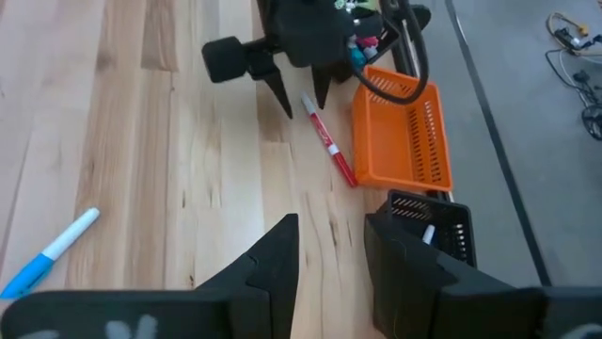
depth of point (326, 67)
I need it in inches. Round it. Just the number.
13

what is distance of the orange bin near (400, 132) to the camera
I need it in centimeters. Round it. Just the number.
43

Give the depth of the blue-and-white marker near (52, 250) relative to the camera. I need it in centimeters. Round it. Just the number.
25

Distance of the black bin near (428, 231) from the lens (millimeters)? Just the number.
383

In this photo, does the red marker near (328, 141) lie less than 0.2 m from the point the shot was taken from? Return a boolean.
false

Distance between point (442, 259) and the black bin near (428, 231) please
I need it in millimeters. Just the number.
341

